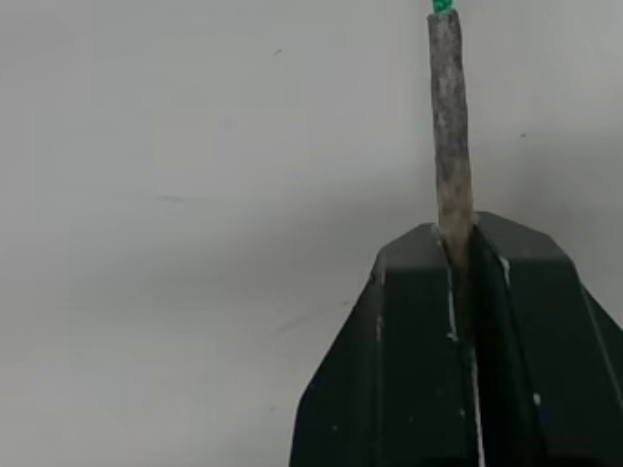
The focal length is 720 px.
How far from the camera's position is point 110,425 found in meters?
0.12

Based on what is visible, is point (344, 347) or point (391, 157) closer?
point (344, 347)

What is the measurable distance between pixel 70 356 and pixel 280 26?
0.06 metres

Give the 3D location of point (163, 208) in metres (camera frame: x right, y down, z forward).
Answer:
(-0.023, -0.004, 0.118)

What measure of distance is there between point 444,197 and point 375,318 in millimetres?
36

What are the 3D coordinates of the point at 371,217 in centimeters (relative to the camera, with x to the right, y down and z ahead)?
(1.0, -0.3, 11.3)

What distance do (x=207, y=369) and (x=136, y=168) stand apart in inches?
1.35

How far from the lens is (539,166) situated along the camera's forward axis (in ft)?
0.36

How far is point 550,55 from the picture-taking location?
0.11 meters

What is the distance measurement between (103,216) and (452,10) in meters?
0.07

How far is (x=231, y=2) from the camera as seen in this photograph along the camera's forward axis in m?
0.12

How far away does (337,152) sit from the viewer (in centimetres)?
11.5

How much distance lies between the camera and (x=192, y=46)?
11.9 centimetres

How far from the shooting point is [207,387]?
0.12 metres

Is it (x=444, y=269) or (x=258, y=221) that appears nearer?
(x=444, y=269)

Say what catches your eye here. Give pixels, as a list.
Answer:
- thin dark-green lace (446, 130)

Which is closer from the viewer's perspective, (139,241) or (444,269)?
(444,269)

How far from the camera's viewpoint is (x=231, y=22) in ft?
0.39
